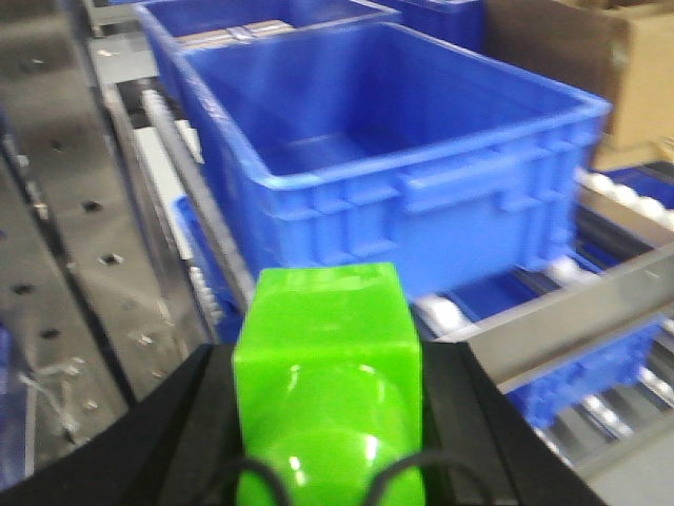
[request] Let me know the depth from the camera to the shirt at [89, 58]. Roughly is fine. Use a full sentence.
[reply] No shirt in view, so I can't say.
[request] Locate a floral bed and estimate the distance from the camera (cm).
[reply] The camera can't see the floral bed from here.
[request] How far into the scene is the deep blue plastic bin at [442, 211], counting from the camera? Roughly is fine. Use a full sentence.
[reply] From the lens, the deep blue plastic bin at [442, 211] is about 44 cm away.
